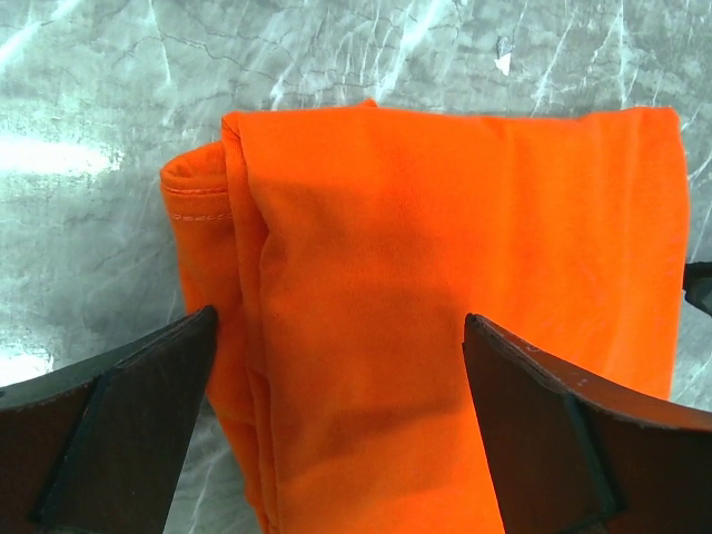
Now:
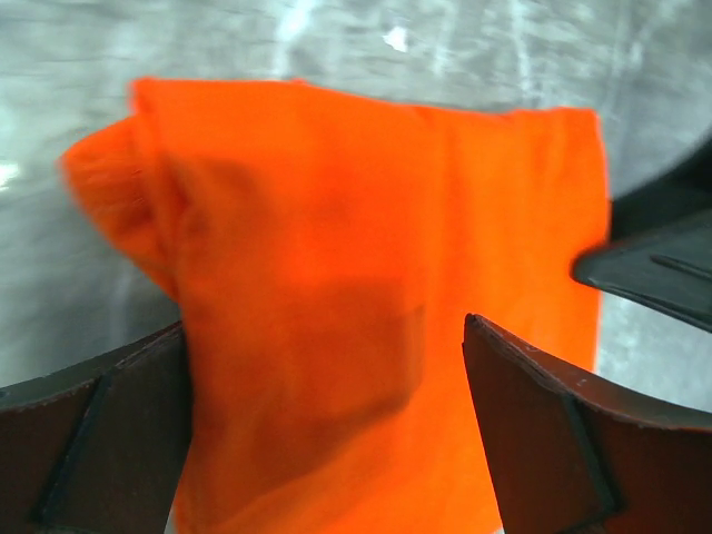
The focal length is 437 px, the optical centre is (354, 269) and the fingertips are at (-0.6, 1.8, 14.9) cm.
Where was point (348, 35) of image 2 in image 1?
[460, 52]
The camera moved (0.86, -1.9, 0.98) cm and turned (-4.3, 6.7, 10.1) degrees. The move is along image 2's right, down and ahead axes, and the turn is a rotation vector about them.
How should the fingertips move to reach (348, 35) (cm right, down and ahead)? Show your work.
In image 1: (460, 52)
Lens distortion: small
With the camera's turn undone = (460, 52) rotated by (4.3, -6.7, -10.1) degrees = (367, 2)
Shift in y = 2 - 35 = -33 px
Pixels from centre = 2 - 269 = -267 px
Depth = (focal length · move down - pixels from centre · move ahead) / shift = (437 · (-1.9) - (-267) · 0.98) / (-33) = (-830.3 - (-261.66)) / (-33) = -568.64 / (-33) = 17.2 cm
Right of the camera = (x - centre x) · depth / focal length = (348 - 354) · 17.2 / 437 = -0.2 cm
Down from the camera = (y - centre y) · depth / focal length = (35 - 269) · 17.2 / 437 = -9.2 cm
From the fingertips = (right, down, depth) - fingertips = (-0.2, -9.2, 17.2) - (-0.6, 1.8, 14.9) = (0.4, -11.0, 2.3) cm
Between the fingers? no
